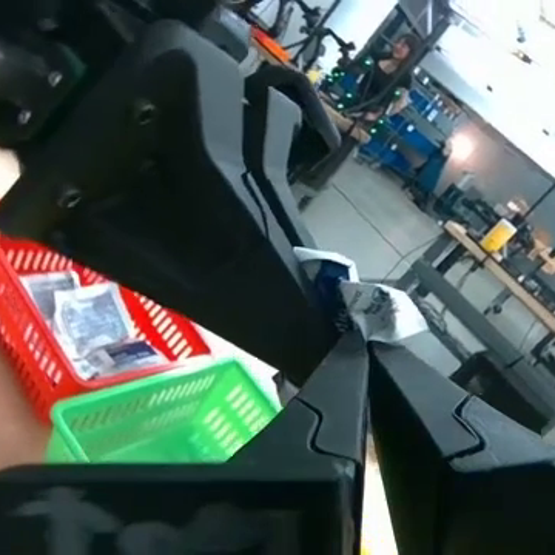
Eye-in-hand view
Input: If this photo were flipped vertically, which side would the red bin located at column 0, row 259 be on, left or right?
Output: left
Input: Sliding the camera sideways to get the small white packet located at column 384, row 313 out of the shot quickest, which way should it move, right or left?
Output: left
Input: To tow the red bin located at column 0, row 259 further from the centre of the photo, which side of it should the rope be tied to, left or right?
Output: left
